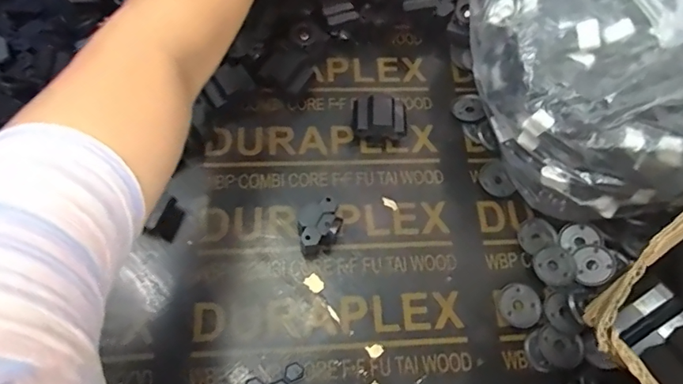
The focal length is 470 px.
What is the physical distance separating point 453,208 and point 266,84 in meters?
0.26

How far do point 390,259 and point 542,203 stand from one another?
0.16 meters

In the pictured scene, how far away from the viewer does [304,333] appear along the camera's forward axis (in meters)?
0.45

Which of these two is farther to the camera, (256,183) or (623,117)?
(256,183)

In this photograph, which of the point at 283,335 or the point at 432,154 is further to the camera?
the point at 432,154

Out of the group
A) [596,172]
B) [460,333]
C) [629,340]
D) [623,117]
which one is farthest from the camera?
[460,333]

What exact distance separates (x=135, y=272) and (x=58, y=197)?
24.3 cm

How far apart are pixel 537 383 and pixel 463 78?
13.92 inches

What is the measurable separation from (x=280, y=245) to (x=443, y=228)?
0.569 ft

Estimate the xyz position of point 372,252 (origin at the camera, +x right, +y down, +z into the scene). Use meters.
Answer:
(0.032, 0.063, 0.485)

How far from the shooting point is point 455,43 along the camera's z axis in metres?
0.59

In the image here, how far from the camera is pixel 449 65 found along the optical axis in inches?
23.36

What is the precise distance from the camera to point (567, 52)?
0.42 m

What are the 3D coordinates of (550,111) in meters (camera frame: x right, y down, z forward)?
(0.180, -0.069, 0.401)

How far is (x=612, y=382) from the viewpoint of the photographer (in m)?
0.44

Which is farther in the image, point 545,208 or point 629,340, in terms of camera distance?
point 545,208

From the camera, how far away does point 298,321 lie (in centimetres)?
45.0

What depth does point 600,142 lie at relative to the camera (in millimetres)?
384

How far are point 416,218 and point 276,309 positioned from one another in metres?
0.17

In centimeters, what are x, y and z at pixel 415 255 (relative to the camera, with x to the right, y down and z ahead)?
(7.7, 6.6, 48.6)

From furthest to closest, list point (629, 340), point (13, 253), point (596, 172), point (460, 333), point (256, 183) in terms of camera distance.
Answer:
point (256, 183)
point (460, 333)
point (596, 172)
point (629, 340)
point (13, 253)

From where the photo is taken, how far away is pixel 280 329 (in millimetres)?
447

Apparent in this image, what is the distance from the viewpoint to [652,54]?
0.40m
